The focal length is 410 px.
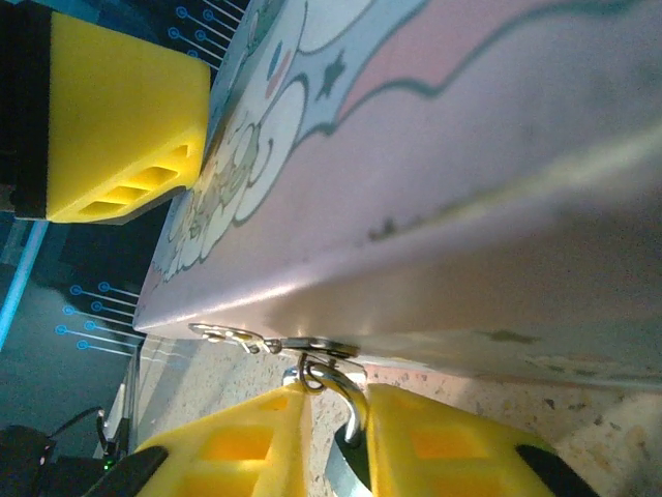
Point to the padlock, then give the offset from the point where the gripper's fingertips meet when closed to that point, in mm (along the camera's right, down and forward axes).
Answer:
(359,406), offset (4, -2, -8)

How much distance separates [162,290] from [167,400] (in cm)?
33.5

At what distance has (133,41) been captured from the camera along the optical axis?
9.7 cm

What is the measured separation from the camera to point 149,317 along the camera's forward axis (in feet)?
0.362

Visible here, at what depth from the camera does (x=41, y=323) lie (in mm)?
674

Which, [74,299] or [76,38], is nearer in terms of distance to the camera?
[76,38]

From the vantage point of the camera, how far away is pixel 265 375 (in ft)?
0.703

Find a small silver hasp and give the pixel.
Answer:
(309, 347)

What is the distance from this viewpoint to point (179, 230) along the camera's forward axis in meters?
0.114

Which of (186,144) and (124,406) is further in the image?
(124,406)

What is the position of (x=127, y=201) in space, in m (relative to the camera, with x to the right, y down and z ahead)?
(-0.060, -0.015, 0.118)

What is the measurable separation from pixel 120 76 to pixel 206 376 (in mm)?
251

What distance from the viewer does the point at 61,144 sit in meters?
0.108

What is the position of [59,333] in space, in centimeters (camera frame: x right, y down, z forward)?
(-46.8, 13.9, 68.7)

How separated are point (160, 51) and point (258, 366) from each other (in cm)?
17.3

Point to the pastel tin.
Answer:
(467,206)

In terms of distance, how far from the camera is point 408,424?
7.1 centimetres

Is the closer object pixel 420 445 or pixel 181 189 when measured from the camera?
pixel 420 445

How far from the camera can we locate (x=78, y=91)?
10.5cm
